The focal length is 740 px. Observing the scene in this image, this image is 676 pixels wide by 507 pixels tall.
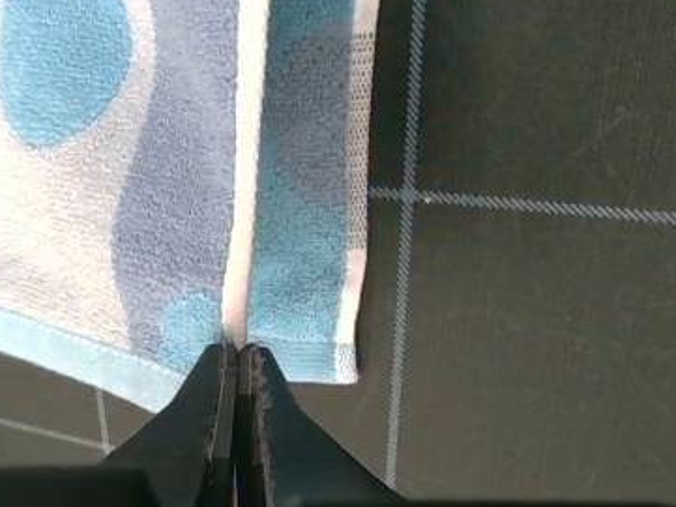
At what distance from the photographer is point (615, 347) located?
20.0cm

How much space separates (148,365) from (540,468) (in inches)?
4.63

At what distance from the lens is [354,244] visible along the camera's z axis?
205mm

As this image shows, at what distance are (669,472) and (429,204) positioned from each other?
3.86 inches

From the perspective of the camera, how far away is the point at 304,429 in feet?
0.329

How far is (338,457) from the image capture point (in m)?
0.092

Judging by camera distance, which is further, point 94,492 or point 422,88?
point 422,88

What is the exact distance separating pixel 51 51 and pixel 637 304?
0.556ft

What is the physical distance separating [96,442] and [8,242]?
3.62 inches

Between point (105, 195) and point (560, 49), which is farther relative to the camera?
point (105, 195)

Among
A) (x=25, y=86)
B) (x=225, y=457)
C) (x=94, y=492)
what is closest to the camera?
(x=94, y=492)

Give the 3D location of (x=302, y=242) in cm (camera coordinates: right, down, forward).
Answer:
(-1.0, -0.3, 20.4)

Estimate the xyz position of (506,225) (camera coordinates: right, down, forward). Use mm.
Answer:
(43, -7, 197)

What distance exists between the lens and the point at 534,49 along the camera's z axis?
0.181m

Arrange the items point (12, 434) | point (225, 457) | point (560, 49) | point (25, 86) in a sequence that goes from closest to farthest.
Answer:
1. point (225, 457)
2. point (560, 49)
3. point (25, 86)
4. point (12, 434)

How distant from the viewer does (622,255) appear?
0.192 m

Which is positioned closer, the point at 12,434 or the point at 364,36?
the point at 364,36

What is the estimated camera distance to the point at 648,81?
176 mm

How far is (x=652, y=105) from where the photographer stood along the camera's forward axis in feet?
0.585

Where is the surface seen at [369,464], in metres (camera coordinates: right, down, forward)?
(0.010, 0.068, 0.236)

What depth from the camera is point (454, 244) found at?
0.202m

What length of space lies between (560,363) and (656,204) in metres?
0.049
